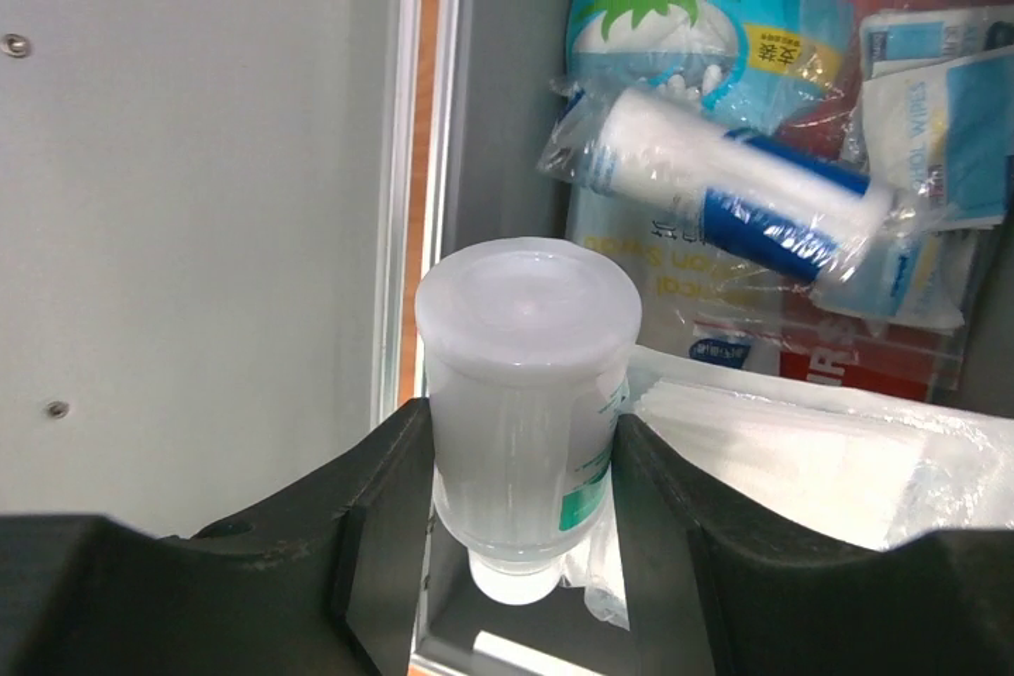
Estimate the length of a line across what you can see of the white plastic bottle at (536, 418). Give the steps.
True size ≈ 3.8 cm
Opposite edges: (434, 429), (616, 411)
Size in pixels = √((616 − 434)² + (429 − 411)²) = 183 px
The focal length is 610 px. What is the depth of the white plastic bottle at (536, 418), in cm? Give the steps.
Depth = focal length × true size ÷ size in pixels = 610 × 3.8 ÷ 183 = 12.7 cm
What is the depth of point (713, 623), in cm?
6.6
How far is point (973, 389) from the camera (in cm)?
21.3
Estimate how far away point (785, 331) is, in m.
0.23
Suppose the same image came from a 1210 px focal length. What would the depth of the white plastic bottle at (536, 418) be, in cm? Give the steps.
Depth = focal length × true size ÷ size in pixels = 1210 × 3.8 ÷ 183 = 25.1 cm
